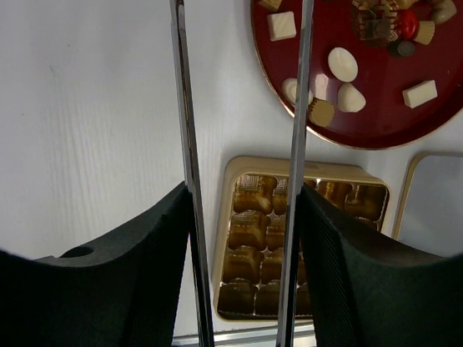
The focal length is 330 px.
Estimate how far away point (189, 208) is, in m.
0.126
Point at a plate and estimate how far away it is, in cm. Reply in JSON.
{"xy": [460, 57], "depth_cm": 39.5}
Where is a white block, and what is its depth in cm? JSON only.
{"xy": [282, 29], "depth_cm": 33.5}
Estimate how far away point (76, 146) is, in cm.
34.4
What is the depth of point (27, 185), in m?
0.345
